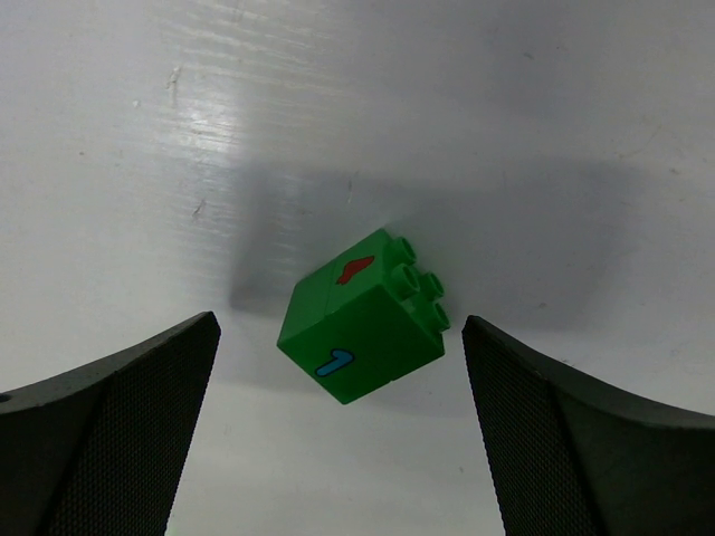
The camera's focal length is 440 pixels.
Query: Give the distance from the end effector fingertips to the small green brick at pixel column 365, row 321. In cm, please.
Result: 3.2 cm
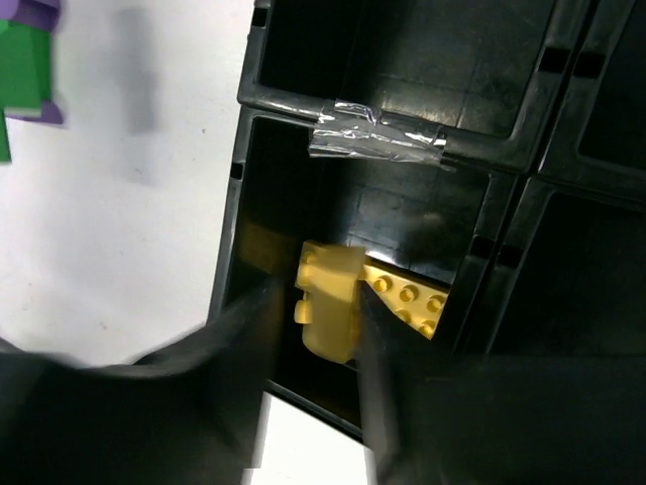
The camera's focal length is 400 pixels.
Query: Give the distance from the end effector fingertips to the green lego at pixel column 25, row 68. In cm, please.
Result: 22.9 cm
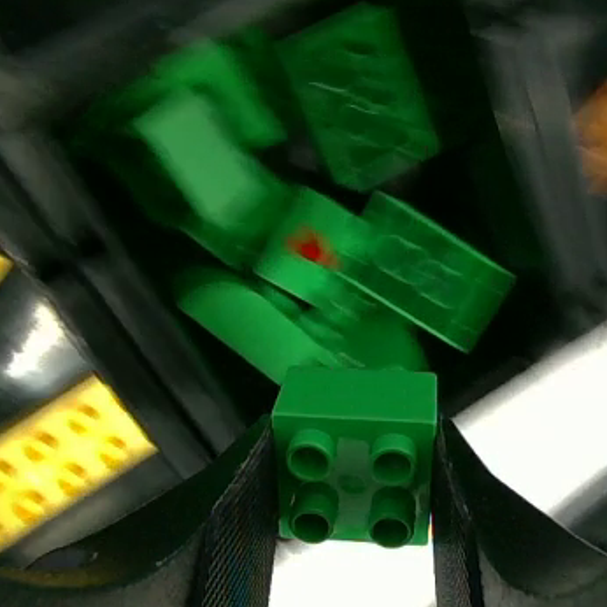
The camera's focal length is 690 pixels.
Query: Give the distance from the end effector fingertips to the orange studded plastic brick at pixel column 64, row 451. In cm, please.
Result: 12.5 cm
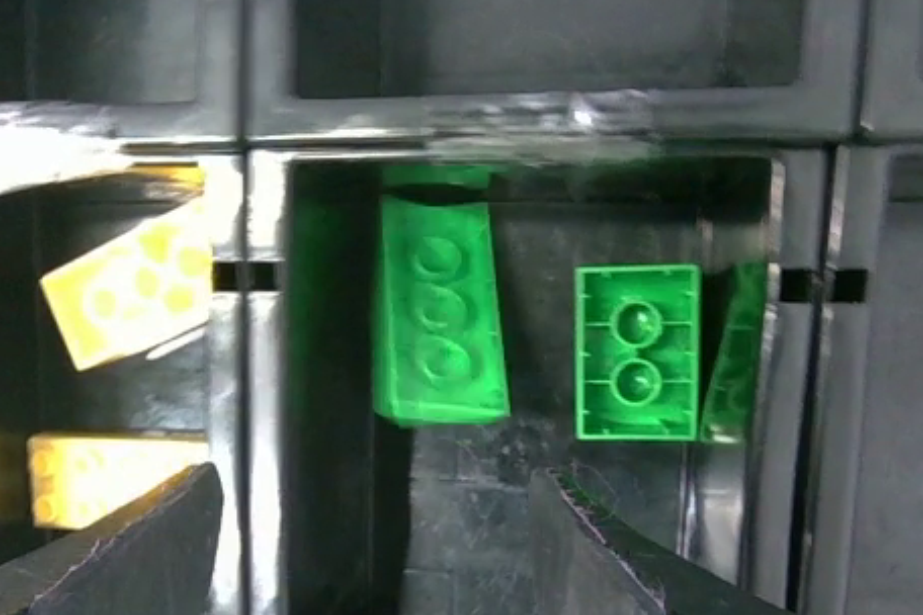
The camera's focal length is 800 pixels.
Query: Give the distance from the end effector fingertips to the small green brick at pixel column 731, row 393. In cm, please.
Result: 9.2 cm
